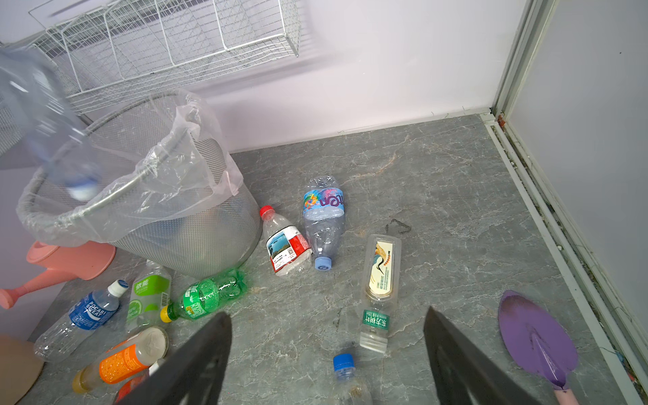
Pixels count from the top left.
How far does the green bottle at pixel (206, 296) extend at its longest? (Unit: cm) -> roughly 16.5 centimetres
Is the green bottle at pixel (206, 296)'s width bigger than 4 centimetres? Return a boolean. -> true
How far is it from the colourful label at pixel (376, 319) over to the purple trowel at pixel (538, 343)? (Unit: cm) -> roughly 21.0 centimetres
